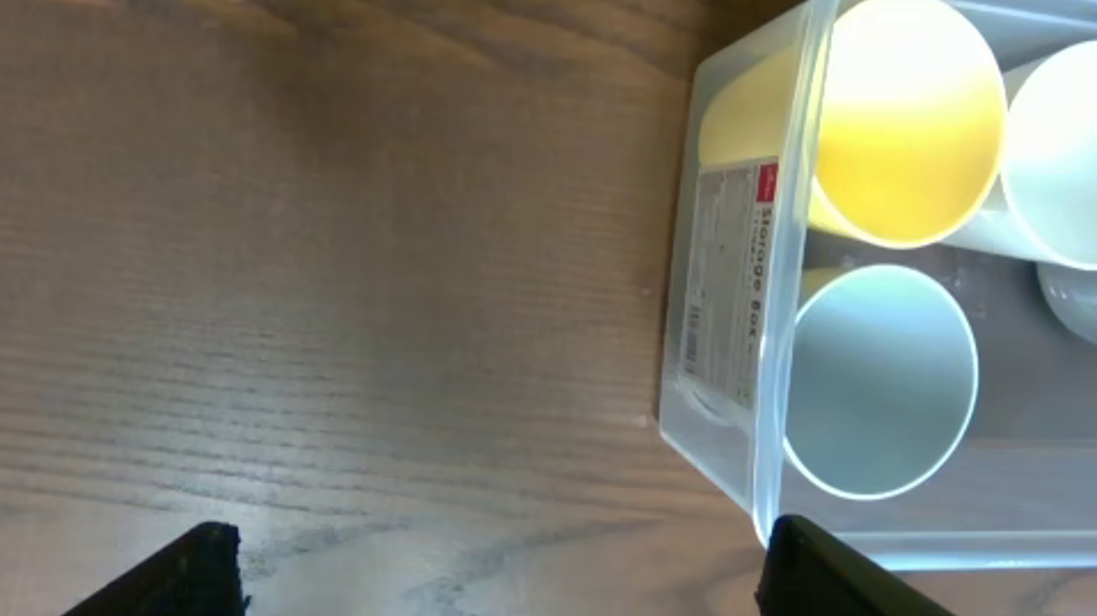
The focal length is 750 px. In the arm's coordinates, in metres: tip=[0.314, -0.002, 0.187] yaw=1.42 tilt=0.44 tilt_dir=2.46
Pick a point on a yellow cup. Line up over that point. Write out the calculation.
Yellow cup: at (910, 131)
Spot straight below the gripper: (371, 352)
Gap right in the image ≈ 0.172 m
Gap up in the image ≈ 0.082 m
Image right, in the arm's axes = (cos(yaw), sin(yaw)) = (cos(1.42), sin(1.42)) = (0.150, 0.989)
Image up, in the arm's axes = (-sin(yaw), cos(yaw)) = (-0.989, 0.150)
Move = gap right × image right + gap up × image up = 0.172 × (0.150, 0.989) + 0.082 × (-0.989, 0.150) = (-0.055, 0.182) m
Goal = tip + move = (0.314, -0.002) + (-0.055, 0.182) = (0.259, 0.180) m
Distance to move = √((-0.055)² + 0.182²) = 0.190 m
Lined up to begin with (within 0.02 m)? 0.190 ≥ 0.02, so no
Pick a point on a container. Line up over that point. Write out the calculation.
Container: at (1034, 502)
Spot straight below the gripper: (371, 352)
Gap right in the image ≈ 0.330 m
Gap up in the image ≈ -0.084 m
Image right, in the arm's axes = (cos(yaw), sin(yaw)) = (cos(1.42), sin(1.42)) = (0.150, 0.989)
Image up, in the arm's axes = (-sin(yaw), cos(yaw)) = (-0.989, 0.150)
Move = gap right × image right + gap up × image up = 0.330 × (0.150, 0.989) + (-0.084) × (-0.989, 0.150) = (0.133, 0.314) m
Goal = tip + move = (0.314, -0.002) + (0.133, 0.314) = (0.447, 0.312) m
Distance to move = √(0.133² + 0.314²) = 0.341 m
Lined up to begin with (within 0.02 m)? 0.341 ≥ 0.02, so no
